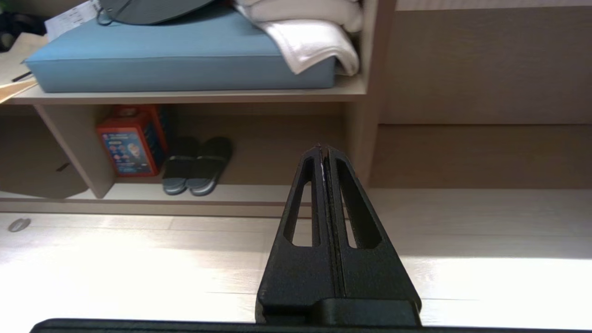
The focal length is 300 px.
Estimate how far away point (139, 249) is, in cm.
88.3
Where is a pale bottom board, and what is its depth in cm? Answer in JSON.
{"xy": [494, 244], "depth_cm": 85.3}
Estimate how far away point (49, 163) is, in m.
1.076
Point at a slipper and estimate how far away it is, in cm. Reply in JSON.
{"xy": [210, 163], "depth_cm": 100.2}
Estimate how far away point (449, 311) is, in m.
0.722
